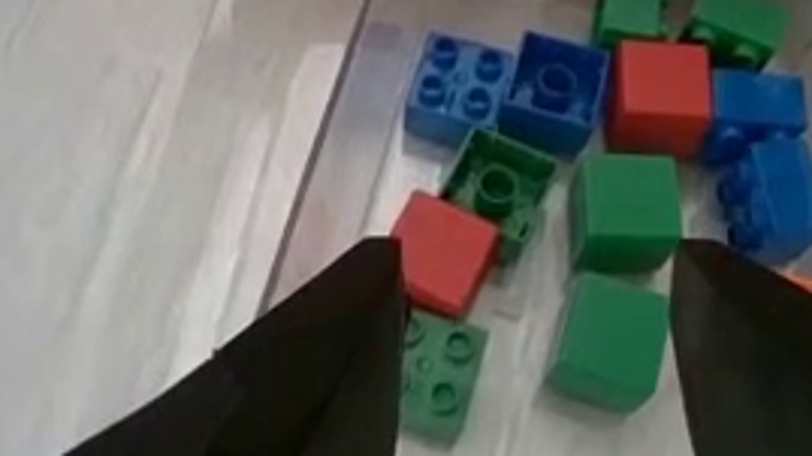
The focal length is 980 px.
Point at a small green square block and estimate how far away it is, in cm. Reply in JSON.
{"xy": [445, 342], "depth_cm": 29.8}
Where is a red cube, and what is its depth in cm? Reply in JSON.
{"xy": [445, 234], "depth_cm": 30.7}
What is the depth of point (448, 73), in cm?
34.8
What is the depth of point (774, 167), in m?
0.32
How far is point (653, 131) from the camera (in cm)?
33.9
